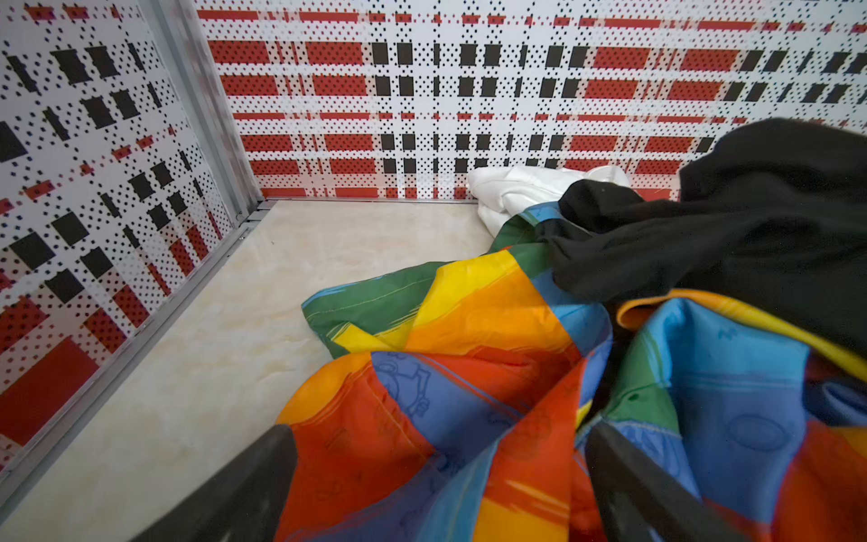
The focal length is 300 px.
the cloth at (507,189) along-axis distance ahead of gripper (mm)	274
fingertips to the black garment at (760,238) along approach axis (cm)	6
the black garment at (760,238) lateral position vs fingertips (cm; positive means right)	14
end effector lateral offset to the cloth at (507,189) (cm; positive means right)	8
